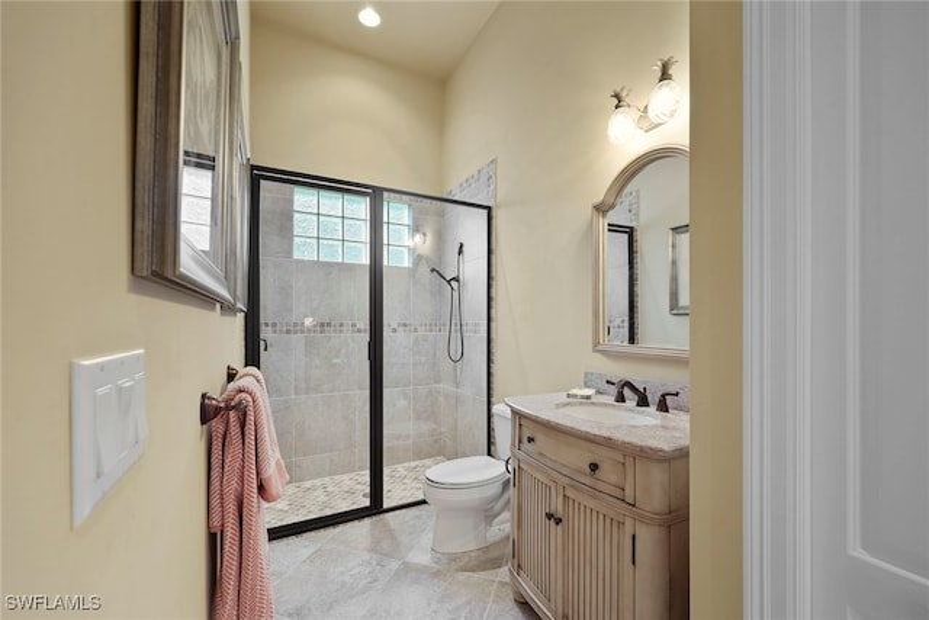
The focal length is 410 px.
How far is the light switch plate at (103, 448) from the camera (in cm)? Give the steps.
Endpoints: (78, 359), (80, 524)
Physical size: about 13.9 cm
Size in the image = sqrt((80 - 78)^2 + (524 - 359)^2) = 165 px
Depth = focal length * physical size / size in the image = 410 * 13.9 / 165 = 34.5 cm
